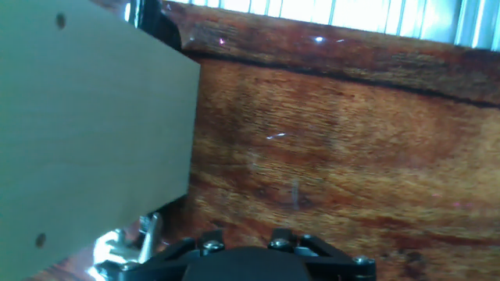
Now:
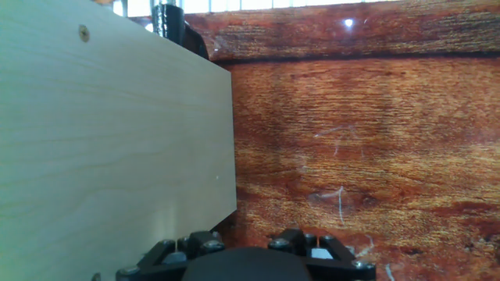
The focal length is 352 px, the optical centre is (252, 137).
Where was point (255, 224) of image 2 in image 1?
[201, 209]
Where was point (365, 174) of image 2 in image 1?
[305, 179]
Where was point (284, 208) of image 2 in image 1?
[230, 199]
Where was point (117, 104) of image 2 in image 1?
[83, 86]
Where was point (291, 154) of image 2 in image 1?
[244, 150]
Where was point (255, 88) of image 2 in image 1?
[221, 84]
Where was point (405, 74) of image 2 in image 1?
[353, 97]
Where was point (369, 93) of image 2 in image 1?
[321, 108]
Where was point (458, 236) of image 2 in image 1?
[376, 245]
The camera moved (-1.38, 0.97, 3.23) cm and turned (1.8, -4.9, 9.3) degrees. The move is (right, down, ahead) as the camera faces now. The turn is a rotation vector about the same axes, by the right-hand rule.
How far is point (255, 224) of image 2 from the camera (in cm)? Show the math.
In image 1: (201, 209)
Lens distortion: small
With the camera's turn undone = (201, 209) rotated by (-1.8, 4.9, -9.3) degrees = (244, 225)
Shift in x = 244 - 255 = -11 px
Pixels from centre = 244 - 252 = -8 px
Depth = (focal length * move right - pixels from centre * move ahead) / shift = (352 * (-1.38) - (-8) * 3.23) / (-11) = (-485.76 - (-25.84)) / (-11) = -459.92 / (-11) = 41.8 cm
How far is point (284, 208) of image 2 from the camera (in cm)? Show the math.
In image 1: (230, 199)
Lens distortion: small
With the camera's turn undone = (230, 199) rotated by (-1.8, 4.9, -9.3) degrees = (271, 211)
Shift in x = 271 - 284 = -13 px
Pixels from centre = 271 - 252 = 19 px
Depth = (focal length * move right - pixels from centre * move ahead) / shift = (352 * (-1.38) - 19 * 3.23) / (-13) = (-485.76 - 61.37) / (-13) = -547.13 / (-13) = 42.1 cm
